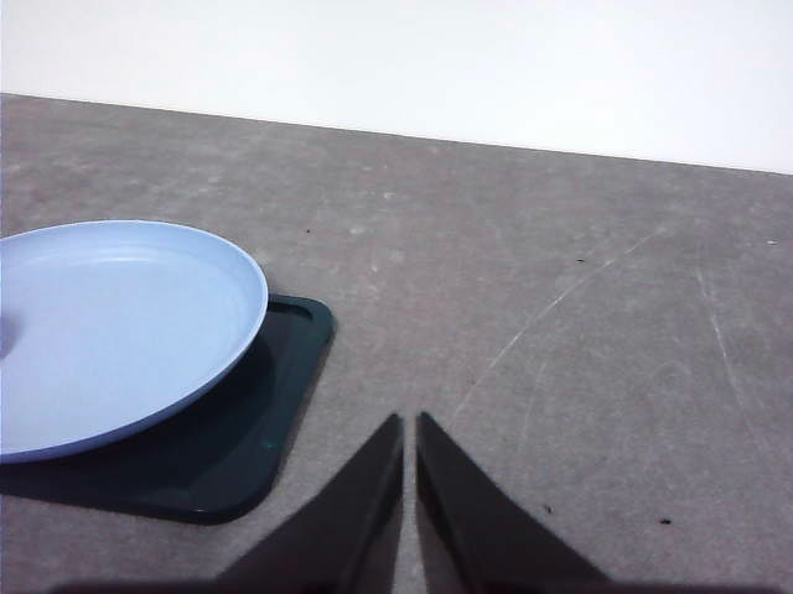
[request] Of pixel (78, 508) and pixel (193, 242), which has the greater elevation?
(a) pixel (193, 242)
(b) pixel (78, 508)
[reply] (a) pixel (193, 242)
